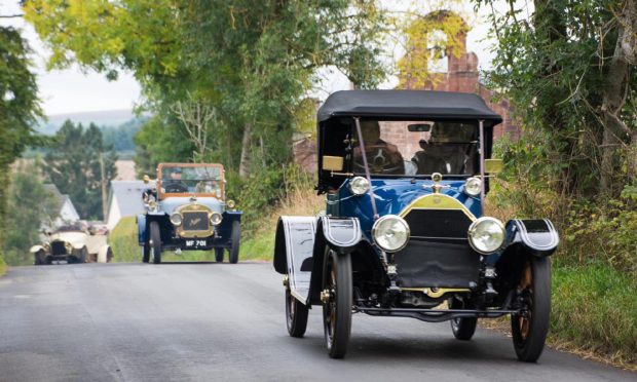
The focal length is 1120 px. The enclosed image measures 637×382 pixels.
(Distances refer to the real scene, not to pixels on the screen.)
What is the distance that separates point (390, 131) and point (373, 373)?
2631 mm

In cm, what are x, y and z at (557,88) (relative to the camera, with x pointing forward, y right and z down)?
(1244, 266, -114)

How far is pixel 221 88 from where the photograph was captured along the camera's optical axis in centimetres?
3172

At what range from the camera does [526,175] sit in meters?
12.9

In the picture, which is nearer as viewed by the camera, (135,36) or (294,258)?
(294,258)

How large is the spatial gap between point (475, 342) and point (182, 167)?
15877mm

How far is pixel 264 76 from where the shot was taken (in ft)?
93.4

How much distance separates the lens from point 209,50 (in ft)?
98.6

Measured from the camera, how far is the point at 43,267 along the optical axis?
24812 millimetres

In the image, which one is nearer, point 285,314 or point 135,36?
point 285,314

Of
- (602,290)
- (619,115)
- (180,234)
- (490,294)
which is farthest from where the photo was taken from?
(180,234)

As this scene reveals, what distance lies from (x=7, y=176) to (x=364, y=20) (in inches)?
396

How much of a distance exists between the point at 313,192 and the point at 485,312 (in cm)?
1813

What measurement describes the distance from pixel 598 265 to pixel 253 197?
2076 centimetres

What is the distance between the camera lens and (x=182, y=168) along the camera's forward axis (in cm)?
2556

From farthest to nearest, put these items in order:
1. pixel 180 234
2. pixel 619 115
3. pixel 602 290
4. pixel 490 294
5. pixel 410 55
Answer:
pixel 410 55, pixel 180 234, pixel 619 115, pixel 602 290, pixel 490 294

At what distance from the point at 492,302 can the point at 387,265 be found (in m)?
1.03

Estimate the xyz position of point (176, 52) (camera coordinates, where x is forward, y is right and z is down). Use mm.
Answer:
(34375, -4377, -4250)

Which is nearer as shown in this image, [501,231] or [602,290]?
[501,231]

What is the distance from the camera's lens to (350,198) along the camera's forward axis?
32.2 feet

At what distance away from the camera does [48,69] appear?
34.8 m

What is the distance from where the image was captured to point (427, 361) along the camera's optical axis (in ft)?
29.3

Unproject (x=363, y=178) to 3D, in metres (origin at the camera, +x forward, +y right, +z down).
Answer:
(9.62, 0.38, -0.11)
